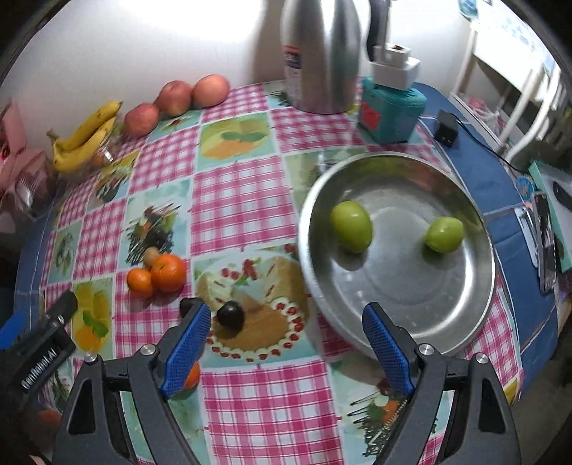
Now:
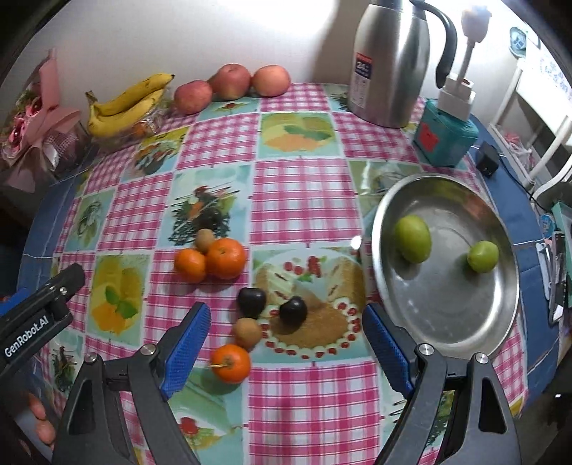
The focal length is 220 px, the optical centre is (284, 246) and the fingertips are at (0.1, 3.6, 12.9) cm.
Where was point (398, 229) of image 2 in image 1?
[332, 218]
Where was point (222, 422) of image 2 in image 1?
[186, 425]
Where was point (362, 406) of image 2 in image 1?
[315, 407]
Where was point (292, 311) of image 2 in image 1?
[227, 316]
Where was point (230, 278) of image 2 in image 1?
[174, 290]
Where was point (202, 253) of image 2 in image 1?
[148, 270]
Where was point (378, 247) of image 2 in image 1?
[306, 241]
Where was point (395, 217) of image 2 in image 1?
[330, 206]
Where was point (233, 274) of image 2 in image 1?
[175, 286]
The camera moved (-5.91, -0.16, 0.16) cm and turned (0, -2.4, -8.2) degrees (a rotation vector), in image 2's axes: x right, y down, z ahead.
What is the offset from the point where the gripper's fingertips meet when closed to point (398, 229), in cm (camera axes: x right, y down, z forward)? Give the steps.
Match in image 1: (332, 218)
Lens distortion: too large to triangulate
Depth ≈ 20.4 cm
Right of the camera ≈ 11.6 cm
Down from the camera ≈ -1.7 cm
Offset = (right, down, depth) - fingertips = (11.6, -1.7, 20.4) - (0.1, 3.6, 12.9) = (11.5, -5.3, 7.5) cm
If I closed now, would that point be between the fingertips? no
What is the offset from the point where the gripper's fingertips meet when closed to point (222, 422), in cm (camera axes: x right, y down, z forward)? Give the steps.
Match in image 1: (186, 425)
Lens distortion: too large to triangulate
Depth ≈ 15.5 cm
Right of the camera ≈ -6.0 cm
Down from the camera ≈ 17.0 cm
Offset = (right, down, depth) - fingertips = (-6.0, 17.0, 15.5) - (0.1, 3.6, 12.9) = (-6.1, 13.4, 2.6) cm
If I closed now, would that point be between the fingertips? no
